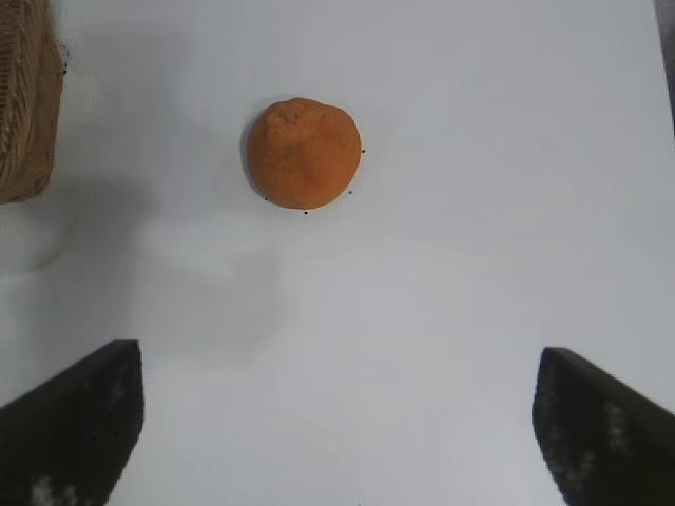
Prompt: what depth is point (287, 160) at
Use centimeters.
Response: Roughly 38.2 cm.

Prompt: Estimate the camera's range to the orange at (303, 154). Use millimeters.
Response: Roughly 379 mm.

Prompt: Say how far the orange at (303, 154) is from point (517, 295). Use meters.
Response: Roughly 0.192 m.

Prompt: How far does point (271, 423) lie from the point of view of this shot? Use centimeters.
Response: Roughly 38.9 cm.

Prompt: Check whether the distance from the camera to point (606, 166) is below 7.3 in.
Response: No.

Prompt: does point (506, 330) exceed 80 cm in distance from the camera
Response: No.

